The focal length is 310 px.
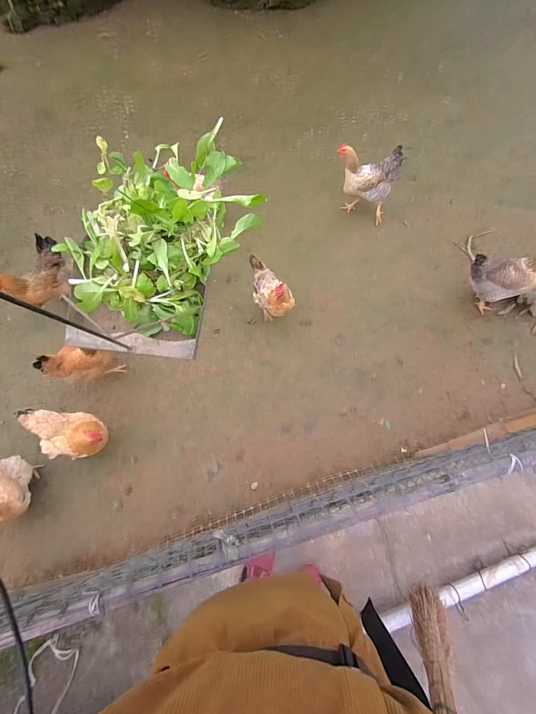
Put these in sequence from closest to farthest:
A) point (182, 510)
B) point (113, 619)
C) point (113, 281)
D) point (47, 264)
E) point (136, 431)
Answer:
point (113, 281) → point (113, 619) → point (182, 510) → point (136, 431) → point (47, 264)

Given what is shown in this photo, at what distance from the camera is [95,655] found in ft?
3.366

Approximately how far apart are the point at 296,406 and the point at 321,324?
0.510 m

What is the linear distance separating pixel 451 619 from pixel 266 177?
8.467ft

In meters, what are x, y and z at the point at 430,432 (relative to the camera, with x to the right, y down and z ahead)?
(0.791, 0.366, 1.528)

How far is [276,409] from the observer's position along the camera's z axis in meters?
1.588

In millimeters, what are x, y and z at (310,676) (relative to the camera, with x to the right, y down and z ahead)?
(32, 237, 233)

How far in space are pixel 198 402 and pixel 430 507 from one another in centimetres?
113.2

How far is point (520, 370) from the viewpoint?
1610 mm

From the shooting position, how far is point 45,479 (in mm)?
1458

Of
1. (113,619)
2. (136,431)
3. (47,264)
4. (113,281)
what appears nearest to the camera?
(113,281)

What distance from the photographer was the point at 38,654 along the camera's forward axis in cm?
99.3

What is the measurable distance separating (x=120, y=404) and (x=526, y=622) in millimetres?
1879

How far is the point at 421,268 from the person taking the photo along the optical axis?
1.981 metres

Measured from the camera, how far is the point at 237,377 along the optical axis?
168.6 cm

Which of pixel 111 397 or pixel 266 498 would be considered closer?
pixel 266 498

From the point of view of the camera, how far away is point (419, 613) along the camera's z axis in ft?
2.760

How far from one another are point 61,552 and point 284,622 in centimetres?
140.2

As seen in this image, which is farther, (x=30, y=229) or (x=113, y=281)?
(x=30, y=229)

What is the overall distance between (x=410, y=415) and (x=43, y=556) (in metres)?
1.732

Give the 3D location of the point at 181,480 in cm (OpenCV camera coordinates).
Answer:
(-39.4, 56.4, 143.2)

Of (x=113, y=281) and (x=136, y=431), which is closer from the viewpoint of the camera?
(x=113, y=281)

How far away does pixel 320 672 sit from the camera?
0.784 feet
